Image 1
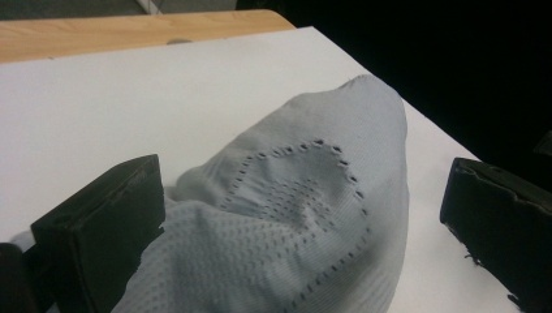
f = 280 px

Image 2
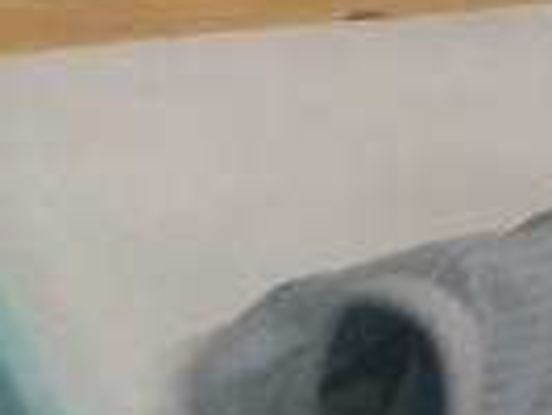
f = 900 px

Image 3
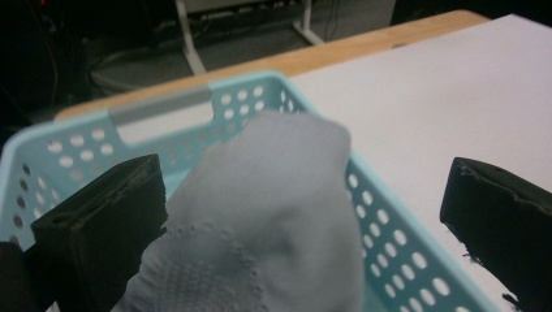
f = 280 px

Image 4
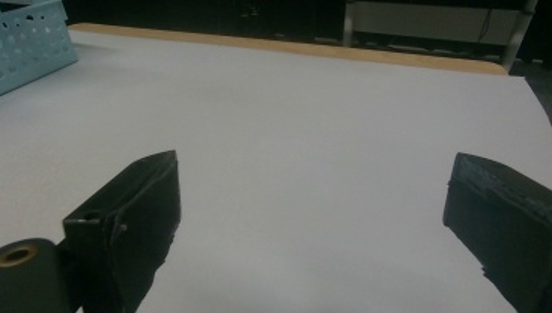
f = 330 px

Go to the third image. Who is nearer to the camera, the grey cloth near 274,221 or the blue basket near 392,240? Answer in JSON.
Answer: {"value": "grey cloth"}
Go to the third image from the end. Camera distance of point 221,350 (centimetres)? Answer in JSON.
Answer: {"value_cm": 26.4}
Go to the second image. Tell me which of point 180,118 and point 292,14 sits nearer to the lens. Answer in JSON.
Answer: {"value": "point 180,118"}
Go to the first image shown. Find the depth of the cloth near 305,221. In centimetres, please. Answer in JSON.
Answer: {"value_cm": 10.4}
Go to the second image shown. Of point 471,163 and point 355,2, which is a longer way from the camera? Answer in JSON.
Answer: {"value": "point 355,2"}
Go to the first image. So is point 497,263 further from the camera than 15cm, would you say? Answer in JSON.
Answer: {"value": false}
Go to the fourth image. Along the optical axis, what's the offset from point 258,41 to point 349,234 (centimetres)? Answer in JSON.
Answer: {"value_cm": -34.8}
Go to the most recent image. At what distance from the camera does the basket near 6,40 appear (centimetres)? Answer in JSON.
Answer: {"value_cm": 37.5}
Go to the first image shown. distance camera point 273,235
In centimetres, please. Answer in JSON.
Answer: {"value_cm": 10.3}
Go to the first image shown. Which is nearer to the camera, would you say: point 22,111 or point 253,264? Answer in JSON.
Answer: {"value": "point 253,264"}
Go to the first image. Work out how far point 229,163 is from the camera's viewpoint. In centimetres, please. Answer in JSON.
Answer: {"value_cm": 12.7}
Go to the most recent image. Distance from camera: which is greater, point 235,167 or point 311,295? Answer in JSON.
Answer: {"value": "point 235,167"}
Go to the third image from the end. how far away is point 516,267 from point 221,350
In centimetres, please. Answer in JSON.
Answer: {"value_cm": 9.8}
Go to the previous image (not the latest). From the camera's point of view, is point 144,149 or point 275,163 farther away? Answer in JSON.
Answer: {"value": "point 144,149"}
